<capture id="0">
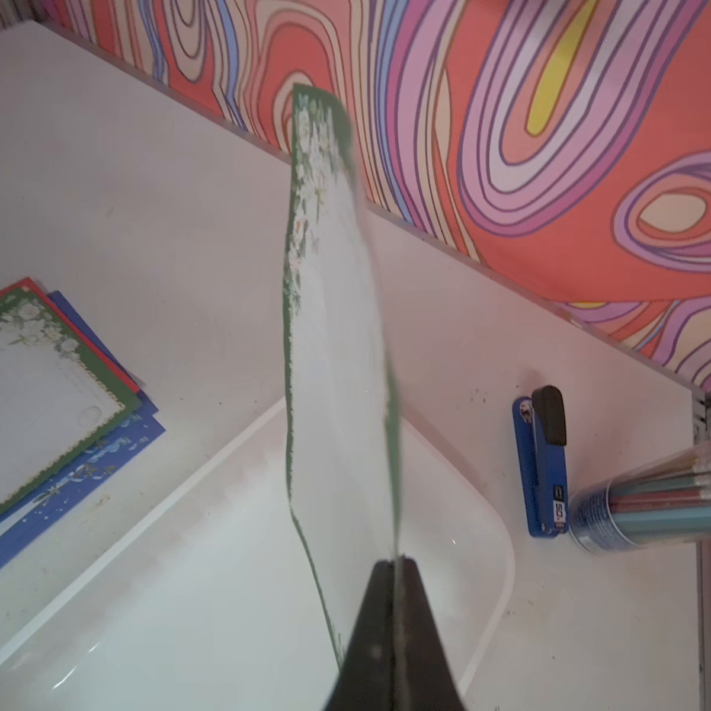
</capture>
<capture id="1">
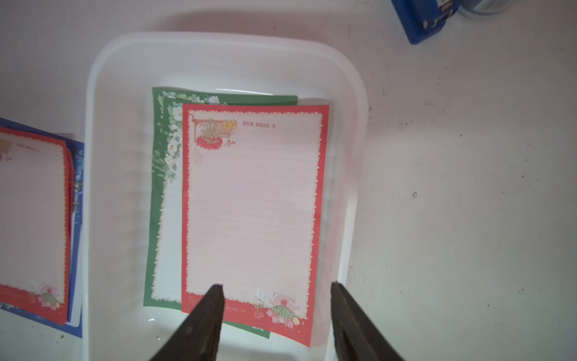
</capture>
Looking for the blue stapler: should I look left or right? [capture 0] Right
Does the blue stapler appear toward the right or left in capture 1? Right
